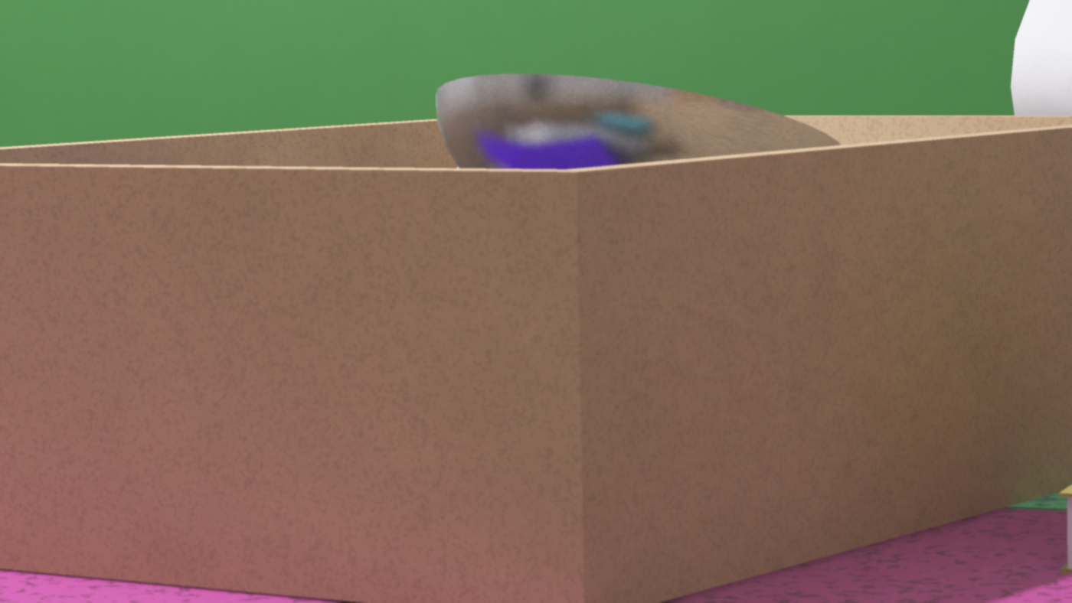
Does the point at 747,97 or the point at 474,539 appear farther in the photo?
the point at 747,97

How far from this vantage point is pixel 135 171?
1.053 metres

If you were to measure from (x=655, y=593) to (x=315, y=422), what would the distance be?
10.6 cm

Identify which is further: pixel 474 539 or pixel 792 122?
pixel 792 122

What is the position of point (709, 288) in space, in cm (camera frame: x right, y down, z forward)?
(4.8, -0.4, 102.6)

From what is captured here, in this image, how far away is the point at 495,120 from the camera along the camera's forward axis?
3.789 ft

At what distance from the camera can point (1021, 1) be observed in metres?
1.883

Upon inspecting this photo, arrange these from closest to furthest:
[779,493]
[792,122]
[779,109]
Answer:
[779,493]
[792,122]
[779,109]

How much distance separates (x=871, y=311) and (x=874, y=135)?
267mm

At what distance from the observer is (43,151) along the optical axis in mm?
1229

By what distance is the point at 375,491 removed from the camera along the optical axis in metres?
1.014

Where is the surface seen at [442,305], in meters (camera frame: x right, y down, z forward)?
(-0.025, 0.001, 0.996)

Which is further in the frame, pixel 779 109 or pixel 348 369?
pixel 779 109

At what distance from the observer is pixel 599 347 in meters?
0.980

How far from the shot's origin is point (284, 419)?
1.030m

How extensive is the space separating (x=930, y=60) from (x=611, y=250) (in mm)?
934

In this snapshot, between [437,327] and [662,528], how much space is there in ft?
0.274

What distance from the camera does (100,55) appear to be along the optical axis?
196.7cm

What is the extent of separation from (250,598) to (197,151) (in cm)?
29.6

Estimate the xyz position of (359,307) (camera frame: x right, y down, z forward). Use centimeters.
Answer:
(-4.9, 0.2, 101.2)

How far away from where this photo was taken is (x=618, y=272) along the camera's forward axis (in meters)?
0.987

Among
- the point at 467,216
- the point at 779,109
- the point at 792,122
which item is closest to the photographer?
the point at 467,216

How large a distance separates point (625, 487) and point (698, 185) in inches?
3.50
